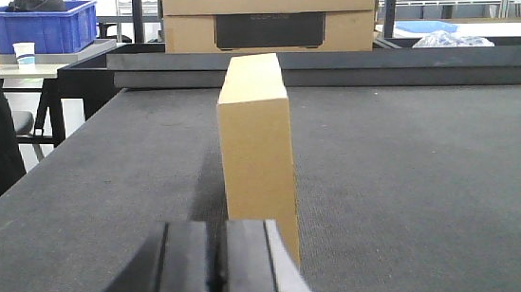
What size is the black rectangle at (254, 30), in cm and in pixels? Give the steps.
Real span ≈ 23.5 cm
Edge pixels: (215, 32), (323, 29)
Span in pixels = √((323 − 215)² + (32 − 29)²) = 108 px
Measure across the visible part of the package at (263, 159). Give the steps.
Real span ≈ 5.2 cm
Edge pixels: (223, 163), (292, 157)
Span in pixels = √((292 − 223)² + (163 − 157)²) = 69 px
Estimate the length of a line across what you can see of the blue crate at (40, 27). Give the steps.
Real span ≈ 14.0 cm
Edge pixels: (40, 13), (42, 53)
Span in pixels = √((42 − 40)² + (53 − 13)²) = 40 px
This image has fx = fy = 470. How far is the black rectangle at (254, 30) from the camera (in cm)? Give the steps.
Distance = focal length × real span / span in pixels = 470 × 23.5 / 108 = 102.3 cm
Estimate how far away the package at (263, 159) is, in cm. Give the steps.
Distance = focal length × real span / span in pixels = 470 × 5.2 / 69 = 35.4 cm
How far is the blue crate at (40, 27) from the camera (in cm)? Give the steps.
Distance = focal length × real span / span in pixels = 470 × 14.0 / 40 = 164.5 cm
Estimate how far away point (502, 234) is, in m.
0.437
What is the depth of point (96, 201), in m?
0.527
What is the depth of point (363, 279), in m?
0.378
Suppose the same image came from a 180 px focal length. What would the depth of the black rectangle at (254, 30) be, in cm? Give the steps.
Distance = focal length × real span / span in pixels = 180 × 23.5 / 108 = 39.2 cm
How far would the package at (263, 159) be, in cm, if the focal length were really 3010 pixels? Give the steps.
Distance = focal length × real span / span in pixels = 3010 × 5.2 / 69 = 226.8 cm
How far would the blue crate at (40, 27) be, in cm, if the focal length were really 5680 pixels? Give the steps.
Distance = focal length × real span / span in pixels = 5680 × 14.0 / 40 = 1988.0 cm
